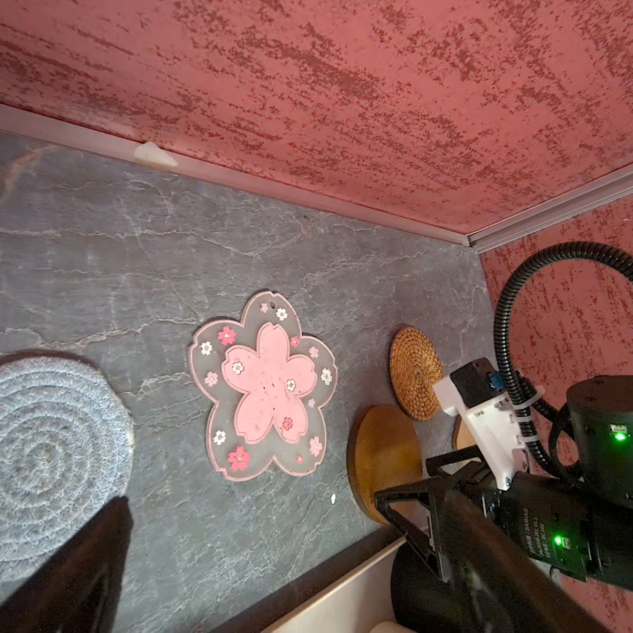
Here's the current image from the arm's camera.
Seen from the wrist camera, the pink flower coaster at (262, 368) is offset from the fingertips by 2 cm to the left.
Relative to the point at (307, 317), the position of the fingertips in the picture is lower.
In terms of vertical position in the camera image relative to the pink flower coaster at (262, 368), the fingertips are further down.
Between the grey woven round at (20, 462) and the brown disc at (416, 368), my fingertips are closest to the grey woven round.
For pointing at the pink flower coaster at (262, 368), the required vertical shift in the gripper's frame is down.
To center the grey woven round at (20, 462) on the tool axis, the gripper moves 15 cm to the left and 7 cm down.
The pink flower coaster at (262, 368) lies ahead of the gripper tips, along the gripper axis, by 20 cm.
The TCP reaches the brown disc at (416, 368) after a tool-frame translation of 16 cm to the right, 18 cm down and 31 cm forward.
